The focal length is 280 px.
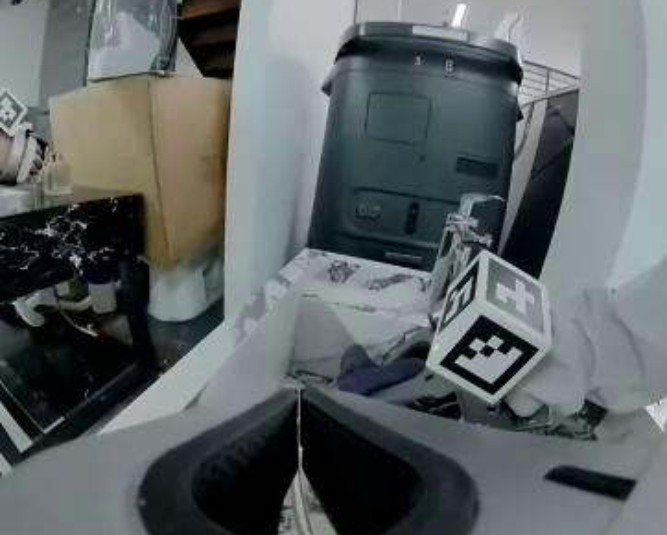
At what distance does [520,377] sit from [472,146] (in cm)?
65.6

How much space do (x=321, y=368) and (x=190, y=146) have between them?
1.927 feet

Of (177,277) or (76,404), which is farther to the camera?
(177,277)

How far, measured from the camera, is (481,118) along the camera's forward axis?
63.3 centimetres

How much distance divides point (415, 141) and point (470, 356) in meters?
0.629

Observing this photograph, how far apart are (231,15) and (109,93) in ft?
6.413

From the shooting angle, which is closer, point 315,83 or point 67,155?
point 67,155

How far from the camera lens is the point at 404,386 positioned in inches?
10.16

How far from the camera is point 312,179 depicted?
114.5 centimetres

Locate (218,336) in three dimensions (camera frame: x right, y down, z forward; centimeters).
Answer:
(-9.6, 6.0, 21.9)

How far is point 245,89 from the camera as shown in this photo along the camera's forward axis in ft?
2.043

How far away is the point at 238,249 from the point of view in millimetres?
778

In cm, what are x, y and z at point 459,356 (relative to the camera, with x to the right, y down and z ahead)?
(9.0, 6.3, 18.9)

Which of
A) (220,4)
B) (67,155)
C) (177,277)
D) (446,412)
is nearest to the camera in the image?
(446,412)

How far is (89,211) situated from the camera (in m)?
0.421

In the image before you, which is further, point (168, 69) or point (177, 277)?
point (168, 69)

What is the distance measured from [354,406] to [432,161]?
0.713m

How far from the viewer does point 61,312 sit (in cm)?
72.7

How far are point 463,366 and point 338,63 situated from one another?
820mm

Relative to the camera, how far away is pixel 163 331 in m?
0.950

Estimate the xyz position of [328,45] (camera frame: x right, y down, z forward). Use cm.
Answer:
(0.7, -97.6, 102.5)

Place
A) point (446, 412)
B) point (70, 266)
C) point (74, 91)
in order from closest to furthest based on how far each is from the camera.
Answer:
point (446, 412), point (70, 266), point (74, 91)

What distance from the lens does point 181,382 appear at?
0.536ft
